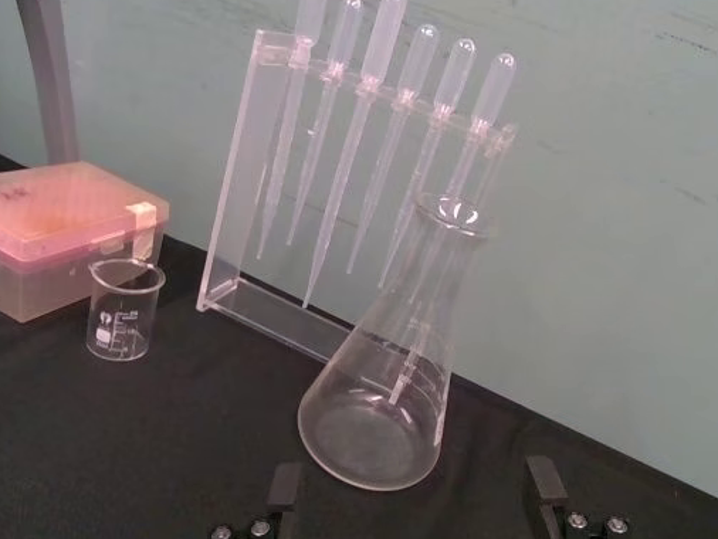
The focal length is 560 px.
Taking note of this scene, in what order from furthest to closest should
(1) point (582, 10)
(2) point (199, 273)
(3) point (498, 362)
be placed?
(3) point (498, 362)
(1) point (582, 10)
(2) point (199, 273)

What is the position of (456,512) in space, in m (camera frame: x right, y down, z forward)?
(0.053, 0.134, 0.300)

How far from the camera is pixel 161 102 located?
75.3 cm

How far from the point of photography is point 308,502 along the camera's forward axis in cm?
27.8

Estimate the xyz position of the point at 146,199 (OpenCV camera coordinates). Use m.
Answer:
(-0.148, -0.049, 0.397)

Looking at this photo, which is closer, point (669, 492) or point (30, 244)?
point (30, 244)

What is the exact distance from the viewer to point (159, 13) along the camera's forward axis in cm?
71.2

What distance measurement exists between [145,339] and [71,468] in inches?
3.60

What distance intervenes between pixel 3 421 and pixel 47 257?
95 millimetres

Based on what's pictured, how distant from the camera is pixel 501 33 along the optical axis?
0.57 metres

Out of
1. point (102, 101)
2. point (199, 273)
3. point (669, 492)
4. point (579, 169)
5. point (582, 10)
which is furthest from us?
point (102, 101)

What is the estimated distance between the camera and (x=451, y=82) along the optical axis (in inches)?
12.35

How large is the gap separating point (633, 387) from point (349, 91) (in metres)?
0.50

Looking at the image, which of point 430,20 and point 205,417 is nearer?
point 205,417

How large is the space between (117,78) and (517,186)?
1.799ft

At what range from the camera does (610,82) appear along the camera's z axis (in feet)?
1.79

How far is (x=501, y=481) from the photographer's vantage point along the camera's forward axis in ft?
1.09

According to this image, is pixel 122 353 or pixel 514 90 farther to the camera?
pixel 514 90

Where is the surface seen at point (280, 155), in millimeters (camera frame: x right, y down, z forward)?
(-51, -75, 371)

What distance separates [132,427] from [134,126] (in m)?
0.60

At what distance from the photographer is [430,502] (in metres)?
0.30

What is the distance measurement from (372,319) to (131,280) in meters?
0.15

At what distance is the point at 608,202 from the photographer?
578 millimetres
